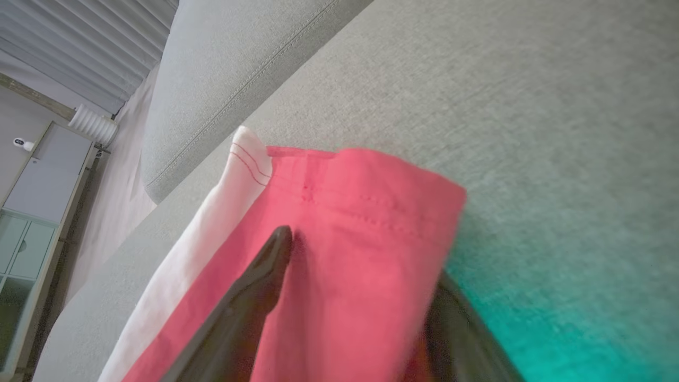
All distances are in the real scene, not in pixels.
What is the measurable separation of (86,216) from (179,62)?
234.0cm

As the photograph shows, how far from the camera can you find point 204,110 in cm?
38.9

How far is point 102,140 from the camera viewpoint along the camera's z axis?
100.38 inches

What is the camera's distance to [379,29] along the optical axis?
0.16 metres

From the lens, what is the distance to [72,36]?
96.40 inches

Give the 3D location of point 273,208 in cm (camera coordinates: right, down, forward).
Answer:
(-3.3, -0.2, 13.0)

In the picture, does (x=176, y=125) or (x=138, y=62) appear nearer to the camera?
(x=176, y=125)

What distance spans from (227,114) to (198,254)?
1.062ft

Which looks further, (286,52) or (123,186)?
(123,186)

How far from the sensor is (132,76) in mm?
2872

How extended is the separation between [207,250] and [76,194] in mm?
2812

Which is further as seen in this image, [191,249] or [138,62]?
[138,62]

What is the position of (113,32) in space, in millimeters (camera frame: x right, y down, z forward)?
(-2315, -1837, 2539)

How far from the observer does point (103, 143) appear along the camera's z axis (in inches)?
101.07

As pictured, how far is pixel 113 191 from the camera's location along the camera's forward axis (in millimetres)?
1847

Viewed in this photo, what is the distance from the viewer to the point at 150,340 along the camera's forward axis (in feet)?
0.38

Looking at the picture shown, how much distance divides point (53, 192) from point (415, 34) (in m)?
2.75

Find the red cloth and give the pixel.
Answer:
[360, 211]
